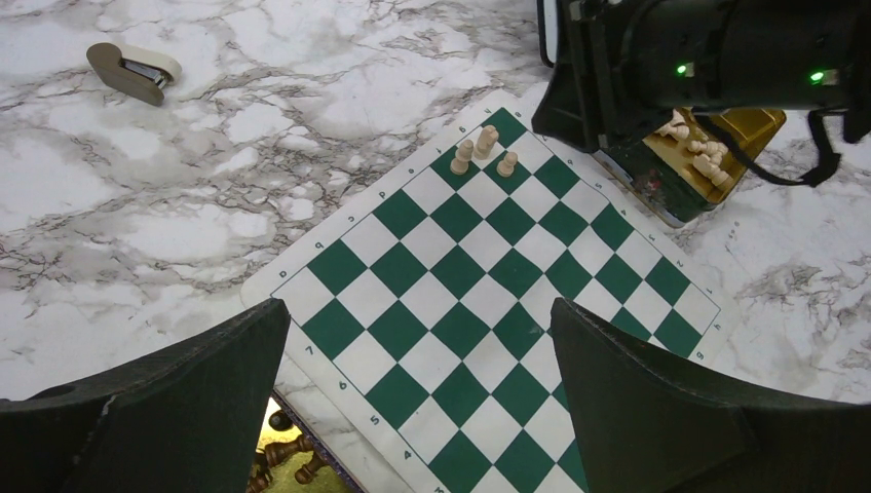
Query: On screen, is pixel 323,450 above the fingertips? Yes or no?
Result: No.
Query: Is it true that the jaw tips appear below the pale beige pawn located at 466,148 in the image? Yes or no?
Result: Yes.
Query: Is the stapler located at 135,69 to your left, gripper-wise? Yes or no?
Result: yes
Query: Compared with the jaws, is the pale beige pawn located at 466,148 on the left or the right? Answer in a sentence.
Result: For alignment with the pale beige pawn located at 466,148, the direction of travel is right.
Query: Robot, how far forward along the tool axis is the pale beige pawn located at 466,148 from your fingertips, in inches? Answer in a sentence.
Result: For the fingertips to be even with the pale beige pawn located at 466,148, the arm must advance 10 in.
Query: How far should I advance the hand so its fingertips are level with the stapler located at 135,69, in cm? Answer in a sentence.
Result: In the gripper's forward direction, the gap from the tips to the stapler located at 135,69 measures 29 cm.
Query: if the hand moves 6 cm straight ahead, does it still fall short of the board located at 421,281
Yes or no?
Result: yes
